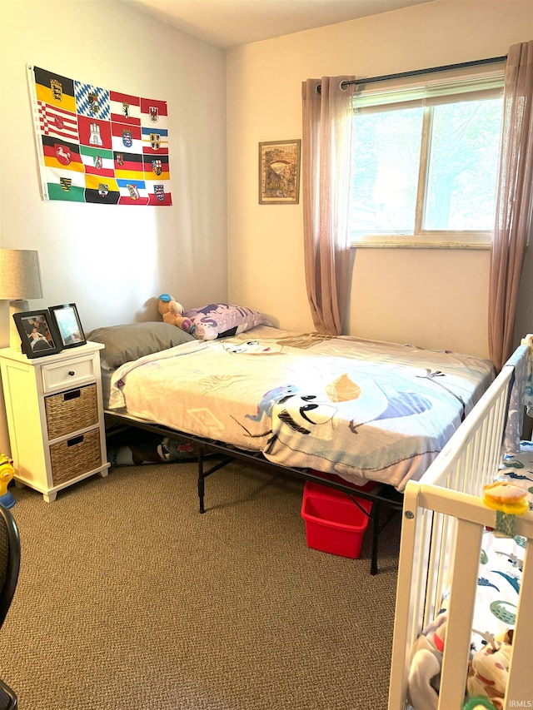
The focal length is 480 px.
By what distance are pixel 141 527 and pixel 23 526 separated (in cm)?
56

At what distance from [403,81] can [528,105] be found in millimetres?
771

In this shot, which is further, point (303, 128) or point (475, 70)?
point (303, 128)

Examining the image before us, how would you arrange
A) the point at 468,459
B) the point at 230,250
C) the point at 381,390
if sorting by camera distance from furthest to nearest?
the point at 230,250 → the point at 381,390 → the point at 468,459

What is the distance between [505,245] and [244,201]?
1.94m

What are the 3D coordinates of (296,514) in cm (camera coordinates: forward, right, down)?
(240, 15, 80)

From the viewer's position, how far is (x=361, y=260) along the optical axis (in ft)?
10.9

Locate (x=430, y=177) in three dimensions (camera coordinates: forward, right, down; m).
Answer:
(3.03, 1.04, -1.12)

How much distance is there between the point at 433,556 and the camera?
3.66ft

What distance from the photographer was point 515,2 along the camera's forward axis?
2582 mm

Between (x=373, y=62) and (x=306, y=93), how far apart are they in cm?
46

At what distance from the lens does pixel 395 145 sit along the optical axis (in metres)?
3.10

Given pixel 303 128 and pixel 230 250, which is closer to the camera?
pixel 303 128

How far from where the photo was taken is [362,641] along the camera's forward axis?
1.66 meters

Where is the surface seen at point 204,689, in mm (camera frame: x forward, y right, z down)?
(1478, -191, 1030)

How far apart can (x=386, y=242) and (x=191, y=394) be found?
1.73 metres

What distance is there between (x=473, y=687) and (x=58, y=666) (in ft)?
4.20

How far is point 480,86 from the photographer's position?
9.09ft

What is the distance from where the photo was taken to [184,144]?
3.39 meters

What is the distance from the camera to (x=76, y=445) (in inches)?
101

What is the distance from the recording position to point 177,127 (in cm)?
333

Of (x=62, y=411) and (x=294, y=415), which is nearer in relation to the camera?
(x=294, y=415)

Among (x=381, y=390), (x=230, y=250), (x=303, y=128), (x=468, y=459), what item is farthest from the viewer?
(x=230, y=250)
